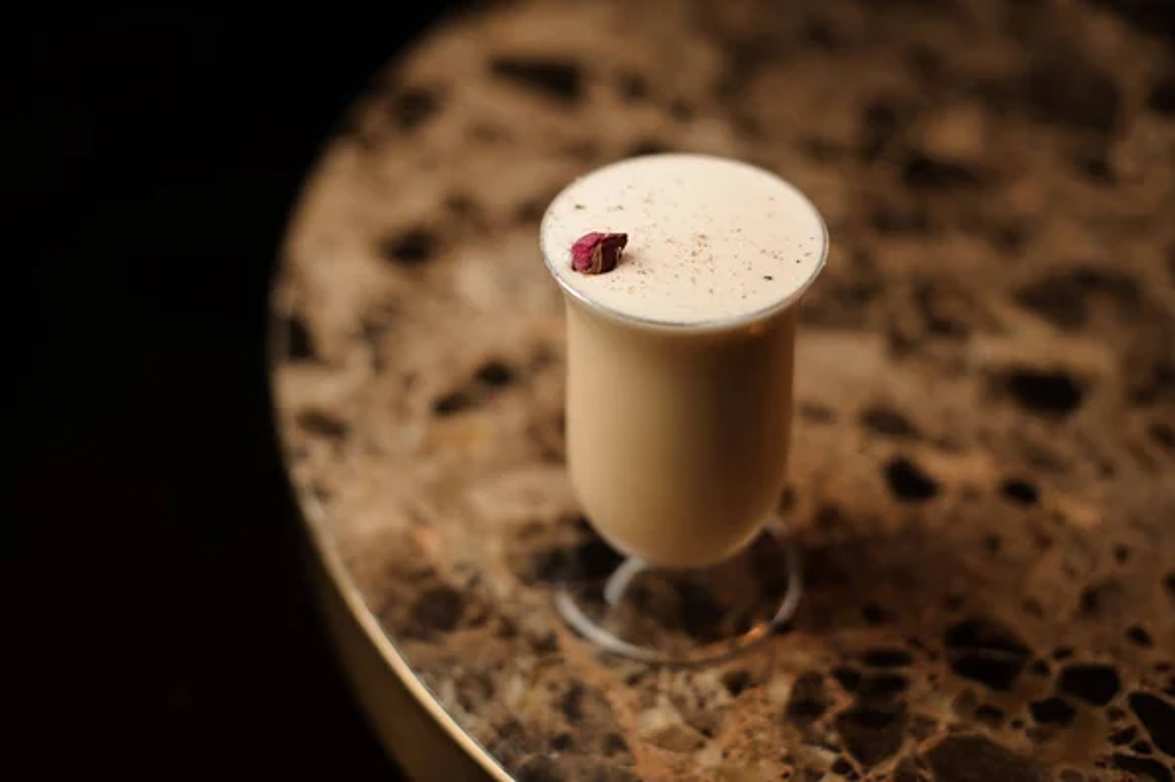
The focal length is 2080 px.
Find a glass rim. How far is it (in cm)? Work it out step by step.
Location: (711, 320)
Opposite edges: (563, 289), (827, 255)
Apparent size = √((827 - 563)² + (289 - 255)²) = 266 px
Actual size ≈ 6.6 cm
Depth = focal length · actual size / apparent size = 2080 · 6.6 / 266 = 51.6 cm
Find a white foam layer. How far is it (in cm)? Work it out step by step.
Location: (688, 238)
Opposite edges: (541, 230), (827, 247)
Apparent size = √((827 - 541)² + (247 - 230)²) = 287 px
Actual size ≈ 7.5 cm
Depth = focal length · actual size / apparent size = 2080 · 7.5 / 287 = 54.4 cm
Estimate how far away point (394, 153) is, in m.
0.771
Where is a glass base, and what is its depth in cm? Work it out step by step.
Location: (682, 602)
Opposite edges: (559, 610), (799, 592)
Apparent size = √((799 - 559)² + (610 - 592)²) = 241 px
Actual size ≈ 7.1 cm
Depth = focal length · actual size / apparent size = 2080 · 7.1 / 241 = 61.3 cm
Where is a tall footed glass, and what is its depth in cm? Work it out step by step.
Location: (680, 398)
Opposite edges: (680, 661), (684, 155)
Apparent size = √((684 - 680)² + (661 - 155)²) = 506 px
Actual size ≈ 13.6 cm
Depth = focal length · actual size / apparent size = 2080 · 13.6 / 506 = 55.9 cm
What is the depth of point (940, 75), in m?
0.814
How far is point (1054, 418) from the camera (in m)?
0.667
